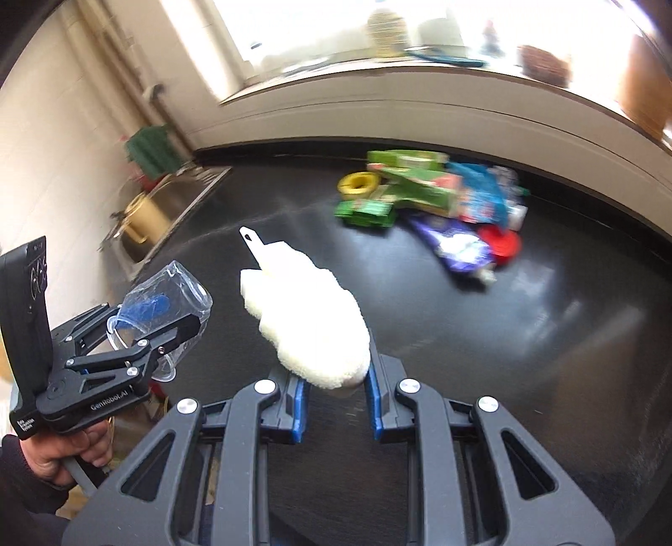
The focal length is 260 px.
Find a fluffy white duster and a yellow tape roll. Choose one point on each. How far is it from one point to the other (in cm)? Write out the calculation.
Fluffy white duster: pixel (311, 319), depth ≈ 8.1 cm
Yellow tape roll: pixel (358, 185), depth ≈ 38.2 cm
Gap across the image ≈ 15.9 cm
Depth gap = 38.2 − 8.1 = 30.1 cm
Total distance = √(gap across the image² + depth gap²) = √(15.9² + 30.1²) = 34.0 cm
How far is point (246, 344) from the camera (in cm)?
29.1
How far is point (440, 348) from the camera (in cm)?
22.8
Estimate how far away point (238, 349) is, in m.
0.290
